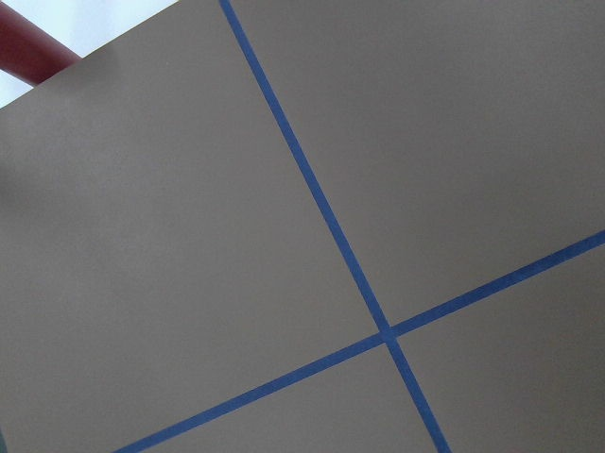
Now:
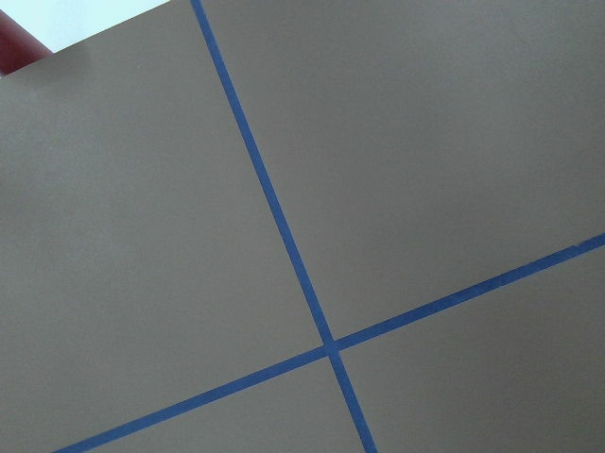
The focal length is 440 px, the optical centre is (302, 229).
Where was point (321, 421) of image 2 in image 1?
[383, 409]
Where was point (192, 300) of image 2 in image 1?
[241, 294]
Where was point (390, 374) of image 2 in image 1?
[452, 357]
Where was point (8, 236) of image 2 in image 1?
[56, 243]
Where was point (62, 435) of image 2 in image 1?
[126, 434]
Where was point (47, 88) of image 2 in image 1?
[80, 92]
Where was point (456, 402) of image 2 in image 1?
[525, 383]
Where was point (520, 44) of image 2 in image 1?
out of view
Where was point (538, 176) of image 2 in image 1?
out of view
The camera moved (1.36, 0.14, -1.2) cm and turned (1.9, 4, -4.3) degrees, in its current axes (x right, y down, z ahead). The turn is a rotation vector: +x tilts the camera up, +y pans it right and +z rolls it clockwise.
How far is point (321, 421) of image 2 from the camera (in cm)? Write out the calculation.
Same point in image 1: (383, 409)
Lens distortion: small
Corrected for the turn = (383, 409) rotated by (-1.9, -4, 4.3) degrees = (338, 429)
Shift in x = 338 - 321 = 17 px
Pixels from centre = 338 - 302 = 36 px
Depth = (focal length · move right - pixels from centre · move ahead) / shift = (440 · 1.36 - 36 · (-1.2)) / 17 = (598.4 - (-43.2)) / 17 = 641.6 / 17 = 37.7 cm
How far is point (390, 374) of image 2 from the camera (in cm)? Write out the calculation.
Same point in image 1: (452, 357)
Lens distortion: small
Corrected for the turn = (452, 357) rotated by (-1.9, -4, 4.3) degrees = (409, 380)
Shift in x = 409 - 390 = 19 px
Pixels from centre = 409 - 302 = 107 px
Depth = (focal length · move right - pixels from centre · move ahead) / shift = (440 · 1.36 - 107 · (-1.2)) / 19 = (598.4 - (-128.4)) / 19 = 726.8 / 19 = 38.3 cm
